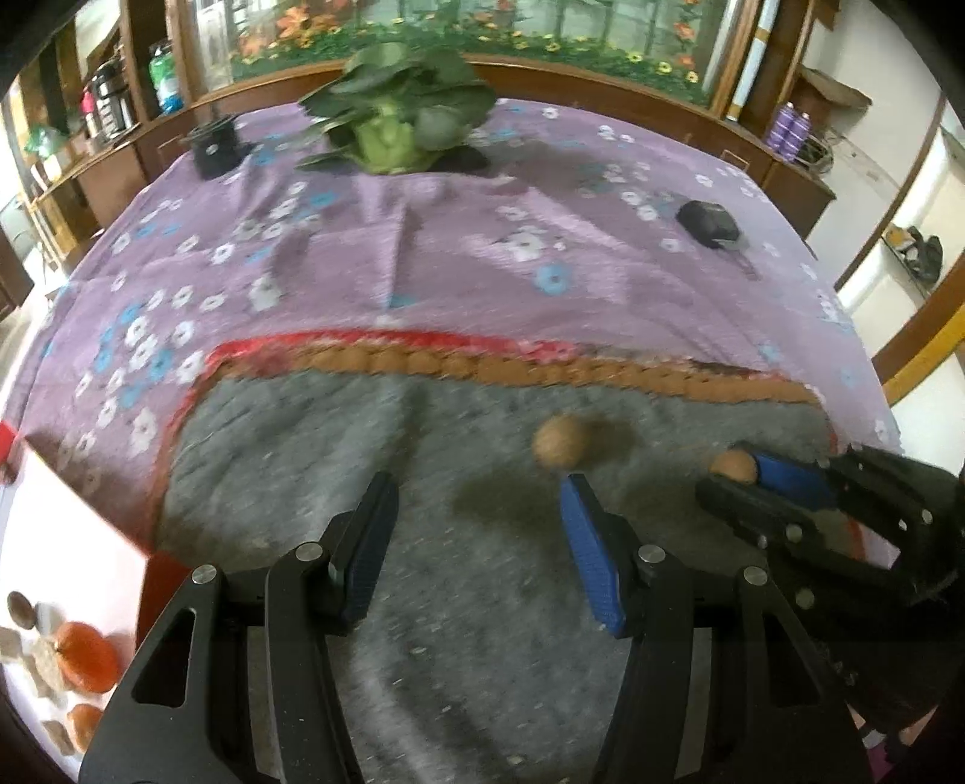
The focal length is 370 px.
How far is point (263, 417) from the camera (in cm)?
14.4
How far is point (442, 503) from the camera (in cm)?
13.7
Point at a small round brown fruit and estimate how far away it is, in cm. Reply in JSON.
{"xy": [561, 442], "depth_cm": 13.5}
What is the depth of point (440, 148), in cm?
22.4
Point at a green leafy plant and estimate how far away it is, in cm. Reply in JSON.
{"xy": [400, 104], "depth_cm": 21.0}
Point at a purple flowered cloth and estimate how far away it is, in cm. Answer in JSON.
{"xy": [567, 243], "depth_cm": 21.1}
